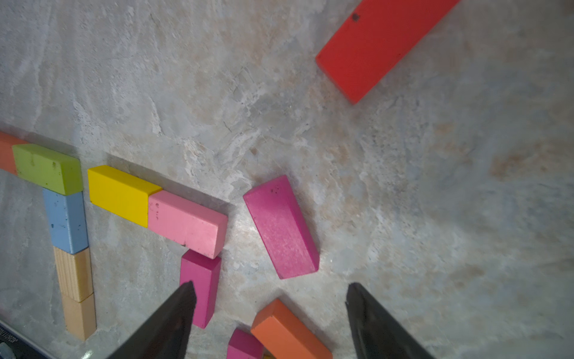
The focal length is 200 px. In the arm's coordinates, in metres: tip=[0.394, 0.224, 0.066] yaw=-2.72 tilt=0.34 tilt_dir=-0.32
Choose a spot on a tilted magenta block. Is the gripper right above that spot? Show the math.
Tilted magenta block: at (280, 226)
Spot straight below the gripper: (290, 249)
Error right in the image ≈ -0.006 m
Error up in the image ≈ 0.015 m
Image right, in the arm's axes = (cos(yaw), sin(yaw)) = (cos(-2.72), sin(-2.72)) = (-0.912, -0.409)
Image up, in the arm's axes = (-sin(yaw), cos(yaw)) = (0.409, -0.912)
Move = error right × image right + error up × image up = -0.006 × (-0.912, -0.409) + 0.015 × (0.409, -0.912) = (0.012, -0.011) m
Target = tip + move = (0.394, 0.224) + (0.012, -0.011) = (0.406, 0.213) m
Distance to move = √(0.012² + (-0.011)²) = 0.016 m
Lined up (within 0.02 m)? 0.016 < 0.02, so yes
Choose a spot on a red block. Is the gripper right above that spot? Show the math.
Red block: at (378, 44)
Spot straight below the gripper: (290, 249)
Error right in the image ≈ 0.040 m
Error up in the image ≈ 0.108 m
Image right, in the arm's axes = (cos(yaw), sin(yaw)) = (cos(-2.72), sin(-2.72)) = (-0.912, -0.409)
Image up, in the arm's axes = (-sin(yaw), cos(yaw)) = (0.409, -0.912)
Move = error right × image right + error up × image up = 0.040 × (-0.912, -0.409) + 0.108 × (0.409, -0.912) = (0.008, -0.115) m
Target = tip + move = (0.394, 0.224) + (0.008, -0.115) = (0.402, 0.109) m
Distance to move = √(0.008² + (-0.115)²) = 0.115 m
Lined up (within 0.02 m)? 0.115 ≥ 0.02, so no
